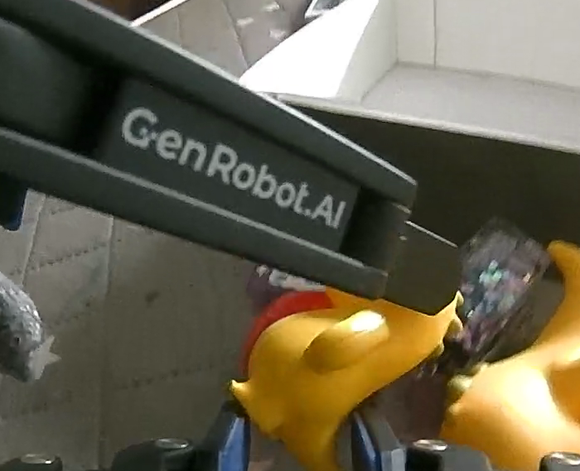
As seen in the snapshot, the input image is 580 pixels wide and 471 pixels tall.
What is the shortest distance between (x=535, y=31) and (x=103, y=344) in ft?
1.055

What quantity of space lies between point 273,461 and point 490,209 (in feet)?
0.439

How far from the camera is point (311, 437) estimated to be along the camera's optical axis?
13.2cm

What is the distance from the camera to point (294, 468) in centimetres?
20.3

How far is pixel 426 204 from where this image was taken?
0.868 ft

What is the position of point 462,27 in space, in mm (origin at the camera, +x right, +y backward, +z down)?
(117, -394, -143)

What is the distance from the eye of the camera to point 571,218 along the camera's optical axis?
0.229 m

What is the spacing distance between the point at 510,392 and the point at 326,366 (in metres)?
0.073

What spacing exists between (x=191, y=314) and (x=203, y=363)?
31mm

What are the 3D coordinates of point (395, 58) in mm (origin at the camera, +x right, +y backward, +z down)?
(76, -433, -130)

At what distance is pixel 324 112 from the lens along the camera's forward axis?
26.0 cm

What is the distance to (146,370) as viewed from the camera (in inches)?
9.93

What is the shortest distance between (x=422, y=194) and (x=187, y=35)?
1.371 feet

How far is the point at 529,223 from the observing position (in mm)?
242

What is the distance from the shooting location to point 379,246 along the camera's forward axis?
108 millimetres

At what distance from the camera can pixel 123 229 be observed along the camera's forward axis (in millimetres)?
340

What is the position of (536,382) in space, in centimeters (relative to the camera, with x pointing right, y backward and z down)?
(7.5, -17.4, 4.4)
